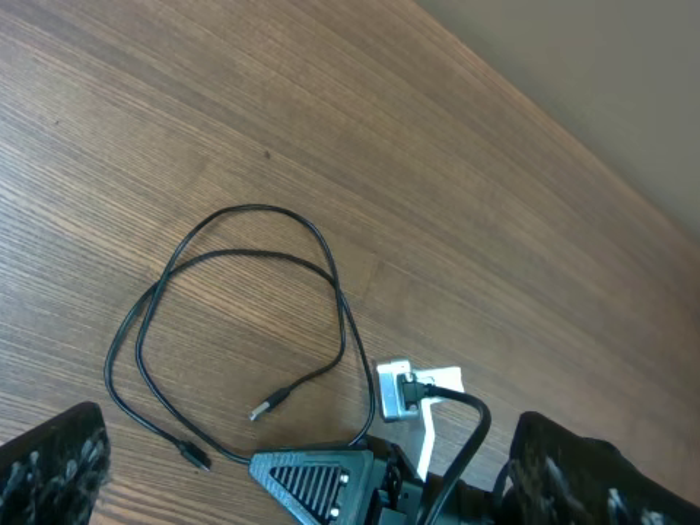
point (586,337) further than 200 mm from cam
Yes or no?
Yes.

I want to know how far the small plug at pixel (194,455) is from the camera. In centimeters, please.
Approximately 29.1 cm.

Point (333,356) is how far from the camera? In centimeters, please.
Approximately 37.1 cm.

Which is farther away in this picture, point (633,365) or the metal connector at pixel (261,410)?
Point (633,365).

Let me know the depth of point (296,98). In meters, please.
Approximately 0.398 m.

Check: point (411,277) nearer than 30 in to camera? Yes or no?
Yes.

